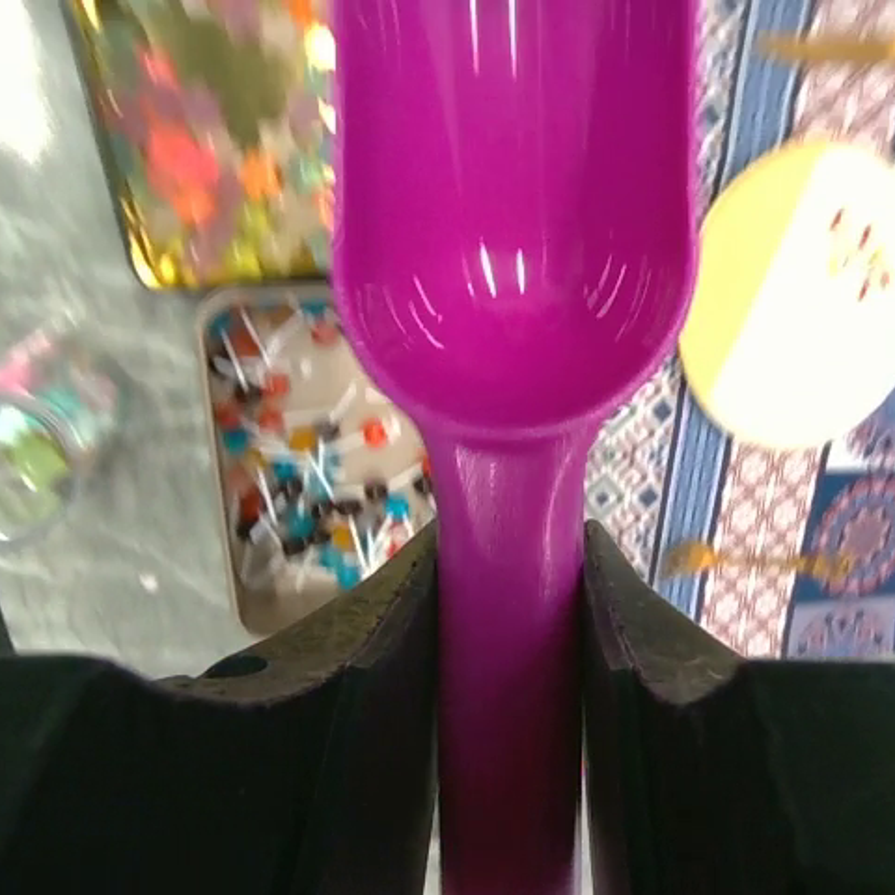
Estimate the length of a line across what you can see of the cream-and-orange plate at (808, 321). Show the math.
Physical size ≈ 20.6 cm
Edge pixels: (779, 449), (841, 143)
Size in the image = √((841 − 779)² + (449 − 143)²) = 312 px
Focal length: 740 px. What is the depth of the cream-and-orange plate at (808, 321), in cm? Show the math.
Depth = focal length × physical size ÷ size in the image = 740 × 20.6 ÷ 312 = 48.9 cm
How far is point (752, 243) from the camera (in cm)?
47.0
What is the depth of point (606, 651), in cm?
8.2
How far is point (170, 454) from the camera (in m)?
0.395
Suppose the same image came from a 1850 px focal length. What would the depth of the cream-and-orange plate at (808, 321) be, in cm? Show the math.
Depth = focal length × physical size ÷ size in the image = 1850 × 20.6 ÷ 312 = 122.1 cm
